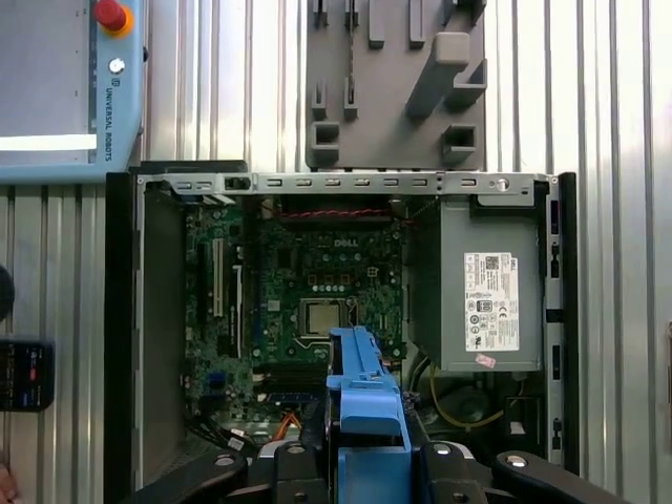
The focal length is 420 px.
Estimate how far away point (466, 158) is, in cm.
46.2
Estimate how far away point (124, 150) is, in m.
0.444
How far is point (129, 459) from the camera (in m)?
0.310
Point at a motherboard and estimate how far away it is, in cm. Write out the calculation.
Location: (271, 282)
Edge pixels: (186, 313), (402, 316)
Size in the image = sqrt((402 - 186)^2 + (316 - 313)^2) = 216 px
Real size: about 24.3 cm
Distance from the camera = focal length * real size / size in the image = 420 * 24.3 / 216 = 47.2 cm
